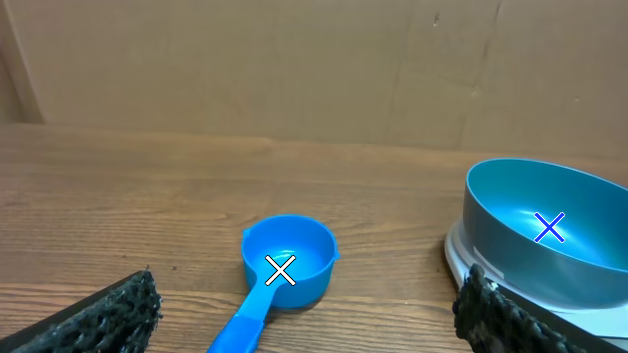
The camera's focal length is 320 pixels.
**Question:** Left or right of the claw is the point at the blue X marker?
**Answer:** right

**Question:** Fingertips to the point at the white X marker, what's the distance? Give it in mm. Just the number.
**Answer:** 235

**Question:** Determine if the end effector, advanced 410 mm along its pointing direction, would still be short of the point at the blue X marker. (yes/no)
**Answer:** No.

